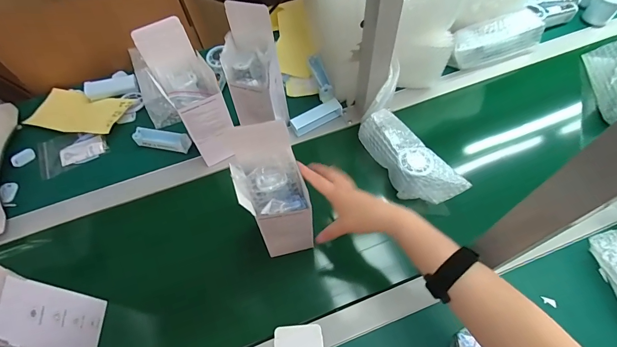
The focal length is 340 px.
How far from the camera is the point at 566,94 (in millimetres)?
746

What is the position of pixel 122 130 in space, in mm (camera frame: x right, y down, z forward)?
(-369, -85, 677)

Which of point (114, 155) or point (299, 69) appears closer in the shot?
point (114, 155)

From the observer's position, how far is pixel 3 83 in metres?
0.837

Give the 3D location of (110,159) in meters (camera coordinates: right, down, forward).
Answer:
(-0.384, -0.028, 0.662)

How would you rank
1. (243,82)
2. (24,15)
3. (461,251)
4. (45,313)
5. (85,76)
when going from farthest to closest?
(85,76)
(24,15)
(243,82)
(45,313)
(461,251)

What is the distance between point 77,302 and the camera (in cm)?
45.9

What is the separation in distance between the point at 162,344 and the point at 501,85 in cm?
99.9

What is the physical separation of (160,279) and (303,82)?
0.510 m

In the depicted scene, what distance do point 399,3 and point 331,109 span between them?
0.236 m

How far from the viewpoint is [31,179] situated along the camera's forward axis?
64.2 cm

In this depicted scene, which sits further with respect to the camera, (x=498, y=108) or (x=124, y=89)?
(x=498, y=108)

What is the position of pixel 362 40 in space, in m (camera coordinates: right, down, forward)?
(0.085, -0.212, 0.542)

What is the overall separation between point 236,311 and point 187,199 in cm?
27.4

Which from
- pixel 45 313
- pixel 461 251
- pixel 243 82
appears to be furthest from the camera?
pixel 243 82

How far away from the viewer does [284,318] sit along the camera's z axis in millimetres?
773

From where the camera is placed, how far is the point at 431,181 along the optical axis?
54.6 centimetres

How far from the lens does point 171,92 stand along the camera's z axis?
518 mm

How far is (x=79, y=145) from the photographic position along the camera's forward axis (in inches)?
25.73

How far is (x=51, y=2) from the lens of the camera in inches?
25.40

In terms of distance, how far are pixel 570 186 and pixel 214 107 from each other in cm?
54.0

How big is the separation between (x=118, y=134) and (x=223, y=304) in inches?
16.56

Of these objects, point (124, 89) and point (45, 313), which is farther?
point (124, 89)
